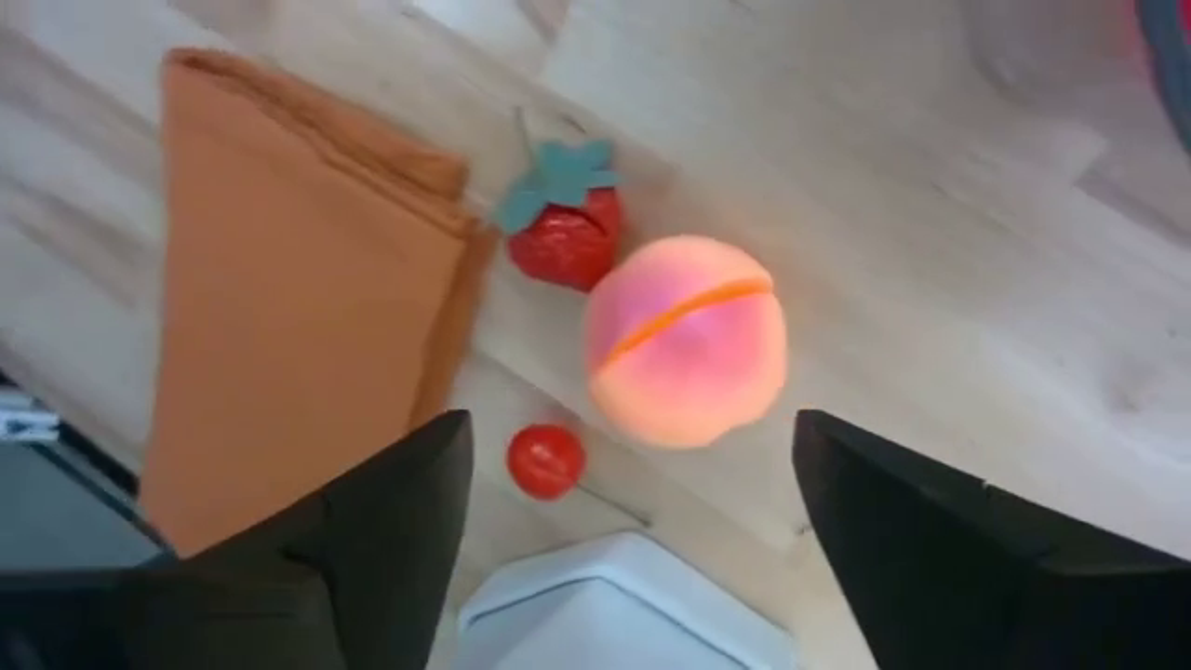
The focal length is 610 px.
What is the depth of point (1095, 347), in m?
0.147
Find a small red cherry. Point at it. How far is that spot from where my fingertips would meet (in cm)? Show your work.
Where the fingertips would meet: pixel (652, 436), depth ≈ 10.9 cm
Small red cherry: pixel (544, 458), depth ≈ 19.4 cm
Forward = object depth − fingertip depth = 19.4 − 10.9 = 8.5 cm
Right of the fingertips ≈ -2.6 cm
Down from the fingertips ≈ 2.2 cm
Straight-line distance = √(forward² + right² + down²) = √(8.5² + (-2.6)² + 2.2²) = 9.2 cm
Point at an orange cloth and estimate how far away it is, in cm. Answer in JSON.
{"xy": [281, 300], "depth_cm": 21.2}
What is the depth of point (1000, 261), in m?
0.147
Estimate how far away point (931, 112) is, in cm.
14.2
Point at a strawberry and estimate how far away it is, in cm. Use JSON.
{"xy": [562, 231], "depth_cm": 15.2}
